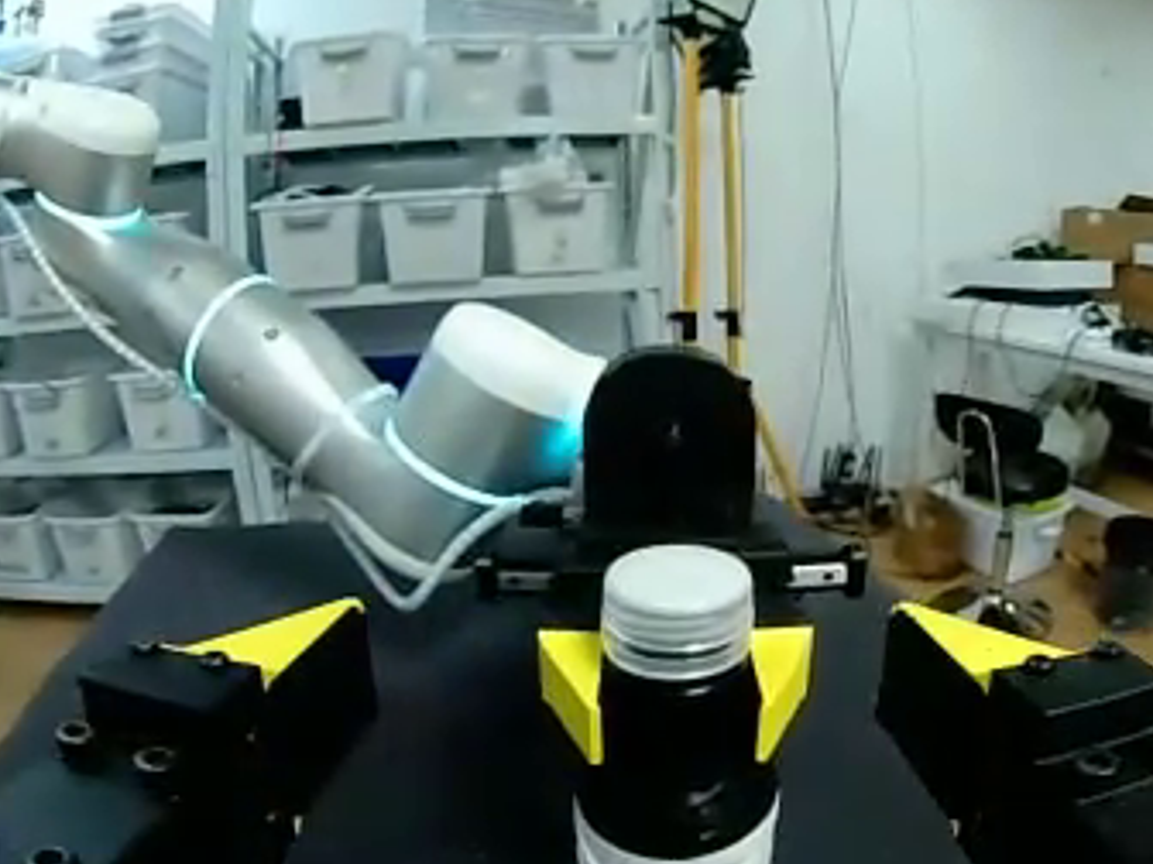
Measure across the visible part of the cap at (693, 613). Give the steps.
Physical size ≈ 3.9 cm
Opposite edges: (602, 613), (753, 613)
Size in the image = 753 − 602 = 151 px
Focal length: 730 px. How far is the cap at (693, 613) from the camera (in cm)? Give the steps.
Depth = focal length × physical size ÷ size in the image = 730 × 3.9 ÷ 151 = 18.9 cm
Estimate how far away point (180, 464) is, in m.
1.674
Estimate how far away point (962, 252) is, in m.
2.592
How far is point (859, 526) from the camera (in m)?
2.475
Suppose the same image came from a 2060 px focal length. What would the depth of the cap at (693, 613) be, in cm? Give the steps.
Depth = focal length × physical size ÷ size in the image = 2060 × 3.9 ÷ 151 = 53.2 cm
